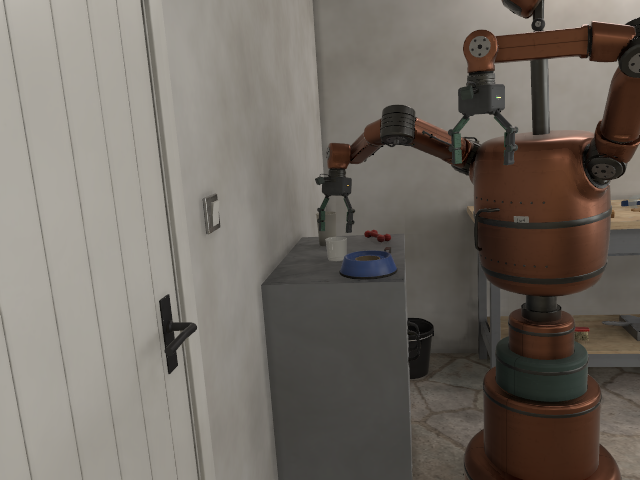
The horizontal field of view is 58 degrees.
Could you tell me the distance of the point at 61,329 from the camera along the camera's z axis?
77.5 centimetres

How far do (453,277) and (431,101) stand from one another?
100.4cm

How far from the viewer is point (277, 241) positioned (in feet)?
6.788

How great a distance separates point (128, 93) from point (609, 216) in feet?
4.682

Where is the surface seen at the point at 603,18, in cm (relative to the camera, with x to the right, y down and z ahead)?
(144.9, -113.2, 292.5)

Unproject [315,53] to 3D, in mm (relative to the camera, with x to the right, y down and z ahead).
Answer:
(-25, -1026, 3147)

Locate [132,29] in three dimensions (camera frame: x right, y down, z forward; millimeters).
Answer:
(-331, -372, 1012)

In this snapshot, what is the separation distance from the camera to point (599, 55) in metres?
1.288

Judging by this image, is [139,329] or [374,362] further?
[374,362]

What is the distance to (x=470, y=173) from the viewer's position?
6.282 ft

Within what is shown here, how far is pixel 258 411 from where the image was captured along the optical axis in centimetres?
173.6

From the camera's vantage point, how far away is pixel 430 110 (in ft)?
10.294

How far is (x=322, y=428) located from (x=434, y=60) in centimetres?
208.0

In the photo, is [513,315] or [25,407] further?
[513,315]

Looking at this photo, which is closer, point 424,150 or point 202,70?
point 202,70

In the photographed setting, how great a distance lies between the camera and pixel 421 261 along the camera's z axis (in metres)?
3.317

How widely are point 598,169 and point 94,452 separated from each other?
4.643 feet

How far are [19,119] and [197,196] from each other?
23.47 inches

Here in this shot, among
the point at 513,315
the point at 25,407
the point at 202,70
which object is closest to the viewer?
the point at 25,407

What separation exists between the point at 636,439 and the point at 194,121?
2.254 metres

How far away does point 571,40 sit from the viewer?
129.1 centimetres

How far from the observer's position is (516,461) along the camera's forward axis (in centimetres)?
188.2

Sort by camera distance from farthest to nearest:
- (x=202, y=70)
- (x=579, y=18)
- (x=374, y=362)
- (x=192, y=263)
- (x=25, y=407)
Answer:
1. (x=579, y=18)
2. (x=374, y=362)
3. (x=202, y=70)
4. (x=192, y=263)
5. (x=25, y=407)
